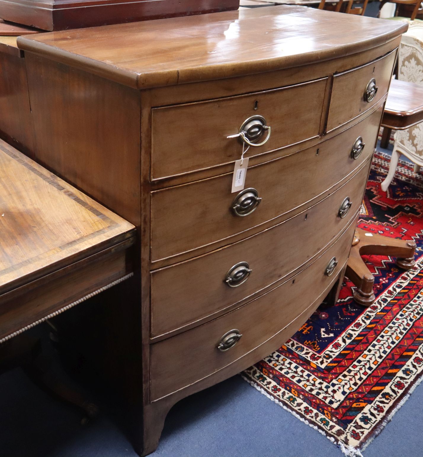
The overall length of the white paper auction tag works out to 8cm.
The bottom drawer at 249,322 lies at a distance from the top drawer at 224,120 of about 71cm.
The bottom drawer at 249,322 has a depth from the camera of 215cm.
In camera coordinates, the white paper auction tag has a depth of 180cm.
In the real world, the longest dimension of the top drawer at 224,120 is about 42cm.
